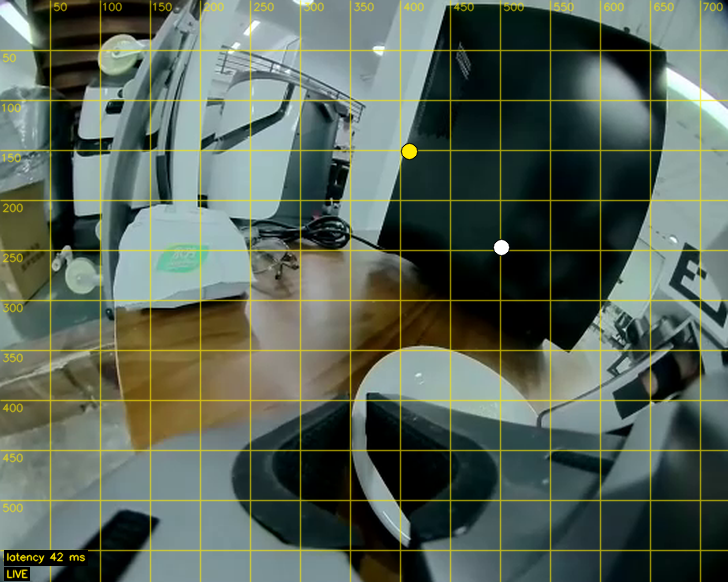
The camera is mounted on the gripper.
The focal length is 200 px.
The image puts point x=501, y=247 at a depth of 26.6 cm.
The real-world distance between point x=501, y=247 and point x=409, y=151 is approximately 21.6 cm.
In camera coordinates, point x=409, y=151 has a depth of 31.1 cm.
